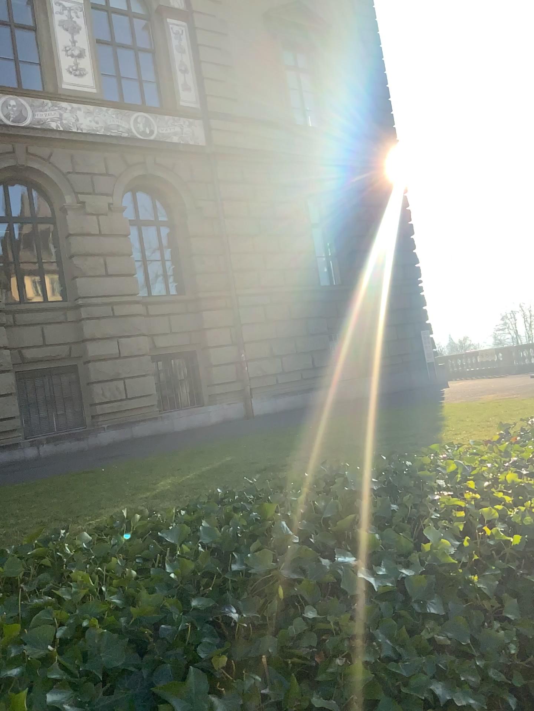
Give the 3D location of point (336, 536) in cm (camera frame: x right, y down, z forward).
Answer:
(15, 40, 125)

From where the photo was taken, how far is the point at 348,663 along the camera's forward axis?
89 centimetres

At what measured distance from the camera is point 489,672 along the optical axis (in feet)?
3.15

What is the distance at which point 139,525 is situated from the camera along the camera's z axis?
1.47 meters

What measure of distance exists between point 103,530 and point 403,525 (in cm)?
69

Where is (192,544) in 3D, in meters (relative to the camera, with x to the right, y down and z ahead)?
(-0.15, 0.39, 1.18)

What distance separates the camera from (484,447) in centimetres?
184

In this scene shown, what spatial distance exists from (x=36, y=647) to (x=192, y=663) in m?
0.23

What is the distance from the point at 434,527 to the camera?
4.15 feet

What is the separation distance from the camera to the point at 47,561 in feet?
4.19

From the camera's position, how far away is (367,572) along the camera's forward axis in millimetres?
1084

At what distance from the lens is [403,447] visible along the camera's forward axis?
1.89m

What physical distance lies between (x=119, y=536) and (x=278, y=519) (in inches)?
14.4

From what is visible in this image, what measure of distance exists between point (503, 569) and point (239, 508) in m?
0.59

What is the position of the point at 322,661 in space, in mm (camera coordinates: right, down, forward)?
(86, 473, 892)

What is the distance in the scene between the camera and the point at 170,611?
3.22 ft
